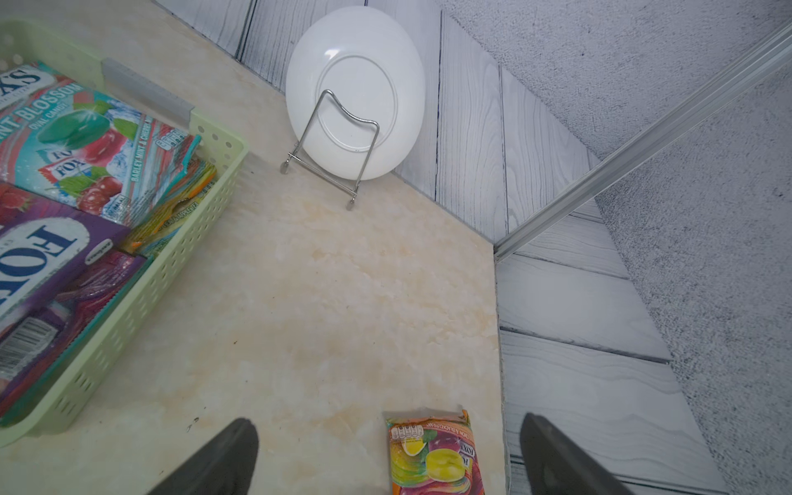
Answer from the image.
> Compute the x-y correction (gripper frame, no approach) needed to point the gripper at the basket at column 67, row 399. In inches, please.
left: 8.0 inches and down: 2.3 inches
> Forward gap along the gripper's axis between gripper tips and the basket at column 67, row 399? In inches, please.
2.1 inches
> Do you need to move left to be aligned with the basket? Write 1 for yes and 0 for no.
1
